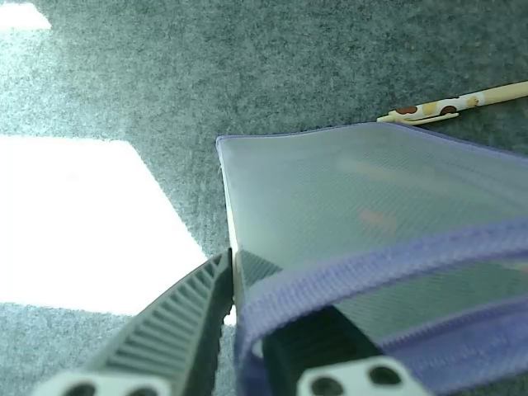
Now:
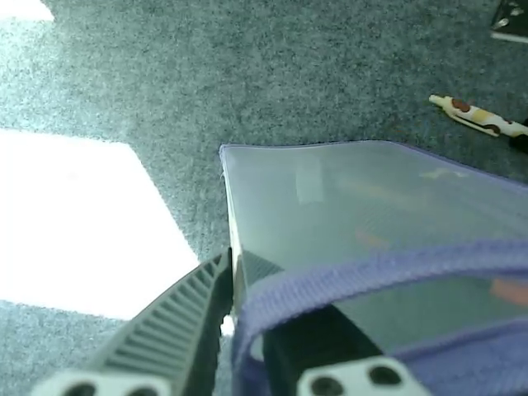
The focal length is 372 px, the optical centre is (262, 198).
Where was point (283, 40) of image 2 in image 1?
[274, 29]
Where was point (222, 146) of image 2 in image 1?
[218, 138]
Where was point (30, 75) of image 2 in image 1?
[30, 82]
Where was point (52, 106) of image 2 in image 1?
[52, 109]
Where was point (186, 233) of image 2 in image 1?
[188, 226]
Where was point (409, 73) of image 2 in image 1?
[403, 52]
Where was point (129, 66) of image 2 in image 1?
[125, 66]
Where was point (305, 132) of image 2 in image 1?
[302, 117]
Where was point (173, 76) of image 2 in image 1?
[168, 72]
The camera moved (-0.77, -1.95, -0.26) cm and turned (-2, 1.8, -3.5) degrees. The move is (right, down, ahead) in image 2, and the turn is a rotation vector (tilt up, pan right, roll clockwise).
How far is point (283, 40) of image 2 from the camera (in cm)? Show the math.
In image 1: (274, 29)
Lens distortion: small
Without the rotation = (274, 29) rotated by (2, -1.8, 3.5) degrees = (273, 14)
Shift in y = 14 − 40 = -26 px
Pixels from centre = 14 − 198 = -184 px
Depth = (focal length × move down − pixels from centre × move ahead) ÷ shift = (372 × (-1.95) − (-184) × (-0.26)) ÷ (-26) = (-725.4 − 47.84) ÷ (-26) = -773.24 ÷ (-26) = 29.7 cm
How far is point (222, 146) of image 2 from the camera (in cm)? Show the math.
In image 1: (218, 138)
Lens distortion: small
Without the rotation = (218, 138) rotated by (2, -1.8, 3.5) degrees = (210, 121)
Shift in y = 121 − 146 = -25 px
Pixels from centre = 121 − 198 = -77 px
Depth = (focal length × move down − pixels from centre × move ahead) ÷ shift = (372 × (-1.95) − (-77) × (-0.26)) ÷ (-25) = (-725.4 − 20.02) ÷ (-25) = -745.42 ÷ (-25) = 29.8 cm
